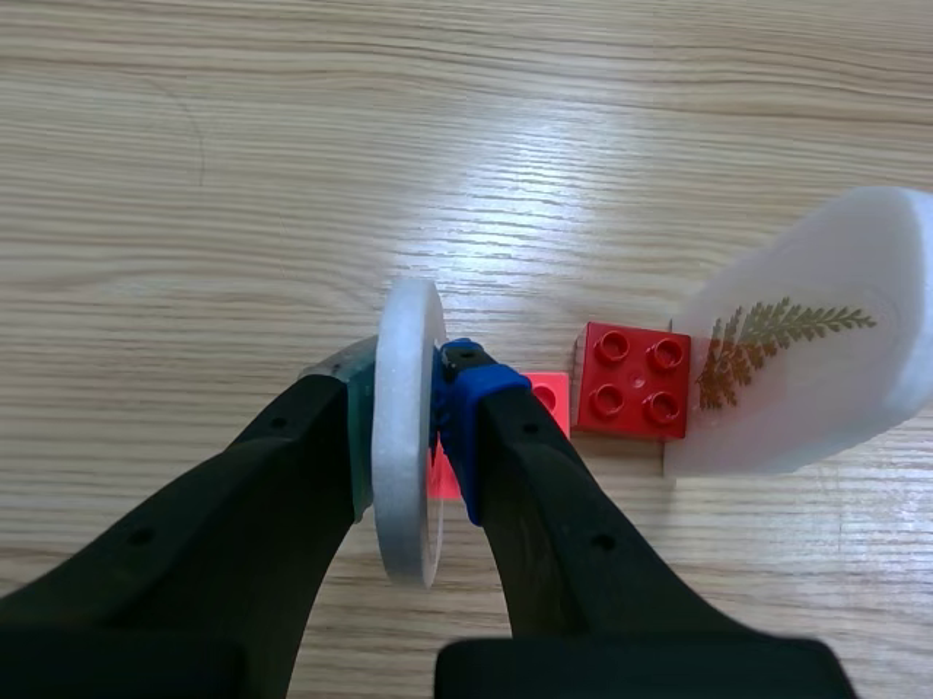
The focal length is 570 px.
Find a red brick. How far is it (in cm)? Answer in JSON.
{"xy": [633, 382], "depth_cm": 17.3}
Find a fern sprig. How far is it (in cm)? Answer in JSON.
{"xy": [764, 340], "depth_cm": 13.0}
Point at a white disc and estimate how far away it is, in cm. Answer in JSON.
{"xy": [404, 328], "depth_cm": 10.0}
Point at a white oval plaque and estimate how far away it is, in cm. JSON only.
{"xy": [846, 290], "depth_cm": 10.6}
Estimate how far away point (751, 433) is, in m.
0.13
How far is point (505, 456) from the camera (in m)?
0.09
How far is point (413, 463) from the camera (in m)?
0.09
